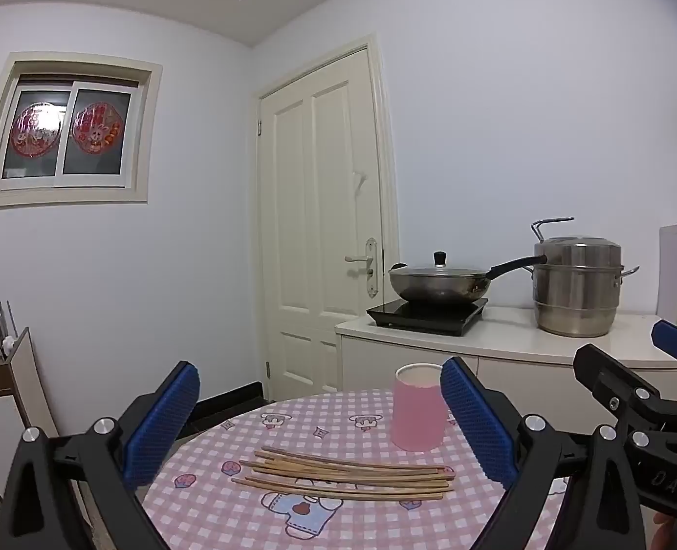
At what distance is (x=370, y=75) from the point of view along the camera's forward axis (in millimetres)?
1194

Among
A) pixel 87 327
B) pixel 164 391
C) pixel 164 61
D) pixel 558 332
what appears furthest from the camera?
pixel 164 61

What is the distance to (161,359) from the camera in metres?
1.353

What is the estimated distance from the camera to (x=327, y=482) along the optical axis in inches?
12.00

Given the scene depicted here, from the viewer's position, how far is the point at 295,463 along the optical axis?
0.336m

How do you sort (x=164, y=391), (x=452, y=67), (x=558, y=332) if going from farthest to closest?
(x=452, y=67)
(x=558, y=332)
(x=164, y=391)

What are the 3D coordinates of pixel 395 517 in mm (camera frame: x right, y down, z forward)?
(64, 255, 239)

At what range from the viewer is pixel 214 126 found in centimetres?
154.7

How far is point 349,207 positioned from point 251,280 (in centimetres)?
81.2

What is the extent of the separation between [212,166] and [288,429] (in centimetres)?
157.5

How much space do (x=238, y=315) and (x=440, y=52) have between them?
5.761 ft

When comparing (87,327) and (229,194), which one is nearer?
(87,327)

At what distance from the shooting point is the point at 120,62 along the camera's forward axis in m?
1.001

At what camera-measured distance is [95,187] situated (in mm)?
1109

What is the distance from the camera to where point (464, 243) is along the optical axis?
1.053 metres

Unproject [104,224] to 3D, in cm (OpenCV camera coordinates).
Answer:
(-111.4, -24.7, 112.1)

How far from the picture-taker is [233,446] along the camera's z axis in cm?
36.7

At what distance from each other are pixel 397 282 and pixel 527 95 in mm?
867

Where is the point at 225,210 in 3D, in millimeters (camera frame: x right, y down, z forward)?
(-654, -377, 1654)

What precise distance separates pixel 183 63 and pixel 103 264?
1263mm

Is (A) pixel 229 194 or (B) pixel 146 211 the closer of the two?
(B) pixel 146 211

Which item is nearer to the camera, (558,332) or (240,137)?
(558,332)

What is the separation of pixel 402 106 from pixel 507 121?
456 mm
